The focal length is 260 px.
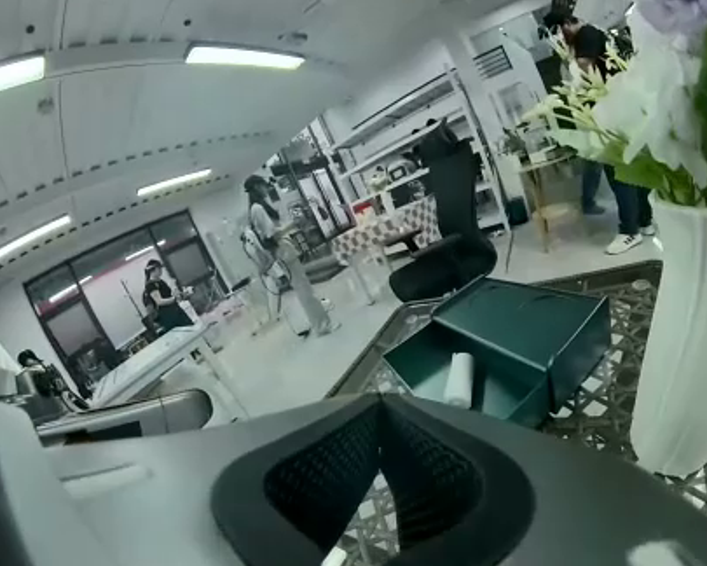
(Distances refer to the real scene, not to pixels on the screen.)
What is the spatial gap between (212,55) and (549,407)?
8.651 ft

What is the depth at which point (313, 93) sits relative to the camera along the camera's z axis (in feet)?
11.520

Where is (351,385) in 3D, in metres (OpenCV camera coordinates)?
(-0.006, 0.208, 0.520)

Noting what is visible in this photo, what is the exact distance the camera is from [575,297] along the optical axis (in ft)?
0.940

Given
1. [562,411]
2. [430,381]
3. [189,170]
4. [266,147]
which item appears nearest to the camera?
[562,411]

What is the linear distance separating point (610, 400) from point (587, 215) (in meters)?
2.798

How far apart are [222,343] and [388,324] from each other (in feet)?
14.174

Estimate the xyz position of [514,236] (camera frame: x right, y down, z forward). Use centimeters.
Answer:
(171.6, -49.0, 248.0)

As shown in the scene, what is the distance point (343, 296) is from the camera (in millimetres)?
3436

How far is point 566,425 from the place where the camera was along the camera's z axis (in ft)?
0.745

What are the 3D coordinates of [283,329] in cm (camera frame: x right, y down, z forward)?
(-91.5, 60.4, 341.0)

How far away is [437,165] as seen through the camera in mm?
1377

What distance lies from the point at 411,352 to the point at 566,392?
25.5 centimetres

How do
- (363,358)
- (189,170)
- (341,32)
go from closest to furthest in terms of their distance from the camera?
(363,358) → (341,32) → (189,170)

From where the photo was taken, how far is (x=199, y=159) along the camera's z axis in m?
3.966

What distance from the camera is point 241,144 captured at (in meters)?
4.173

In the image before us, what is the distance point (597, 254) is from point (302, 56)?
3.132 metres

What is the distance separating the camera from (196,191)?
194.83 inches

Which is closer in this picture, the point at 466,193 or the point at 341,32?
the point at 466,193

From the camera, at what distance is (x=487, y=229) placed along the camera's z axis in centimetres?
293.0

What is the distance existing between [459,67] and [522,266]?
8.472 ft

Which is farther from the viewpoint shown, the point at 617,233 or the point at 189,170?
the point at 189,170

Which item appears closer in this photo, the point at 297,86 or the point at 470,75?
the point at 470,75
